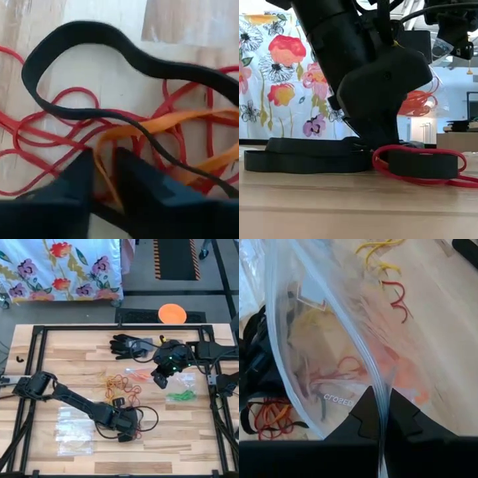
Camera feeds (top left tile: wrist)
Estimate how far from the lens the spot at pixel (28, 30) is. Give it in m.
It's 0.119 metres away.
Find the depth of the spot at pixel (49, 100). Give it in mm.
About 113 millimetres from the camera.
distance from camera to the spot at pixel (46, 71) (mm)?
Somewhere near 115 millimetres.
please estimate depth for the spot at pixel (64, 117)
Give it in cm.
Approximately 10.7 centimetres.
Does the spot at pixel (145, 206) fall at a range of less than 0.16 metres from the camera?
yes
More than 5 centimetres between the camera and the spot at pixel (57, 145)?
yes
